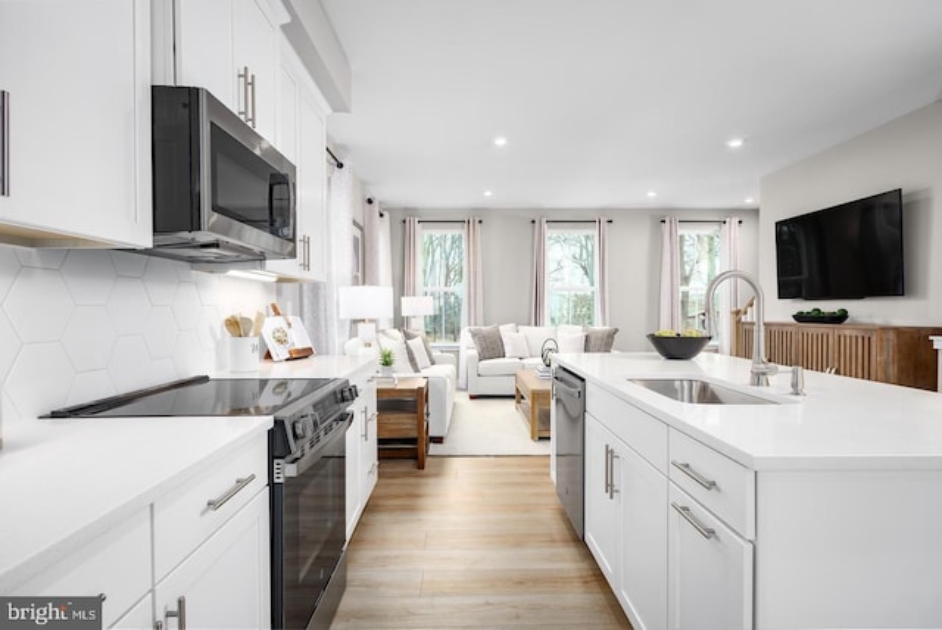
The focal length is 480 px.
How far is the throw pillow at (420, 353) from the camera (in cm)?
529.1
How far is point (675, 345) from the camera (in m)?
2.494
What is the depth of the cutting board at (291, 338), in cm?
272.7
